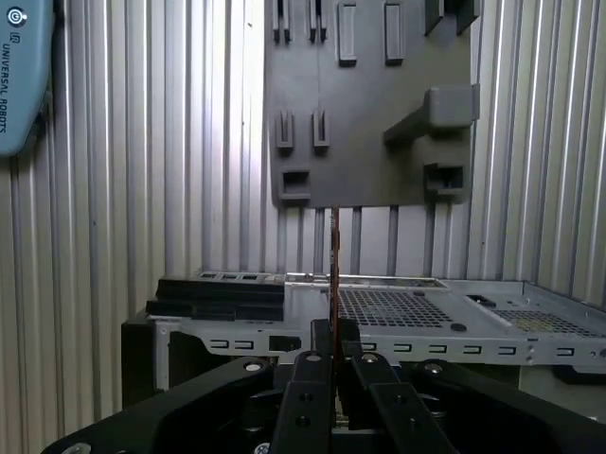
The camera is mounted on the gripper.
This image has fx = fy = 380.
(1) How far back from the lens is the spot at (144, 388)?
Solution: 23.1 cm
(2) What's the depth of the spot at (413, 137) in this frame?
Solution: 32.8 cm
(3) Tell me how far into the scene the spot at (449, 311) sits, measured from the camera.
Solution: 28.2 cm
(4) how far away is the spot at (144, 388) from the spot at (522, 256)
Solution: 38.1 cm
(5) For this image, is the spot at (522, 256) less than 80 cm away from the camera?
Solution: yep
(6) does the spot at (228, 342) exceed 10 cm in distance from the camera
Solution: yep
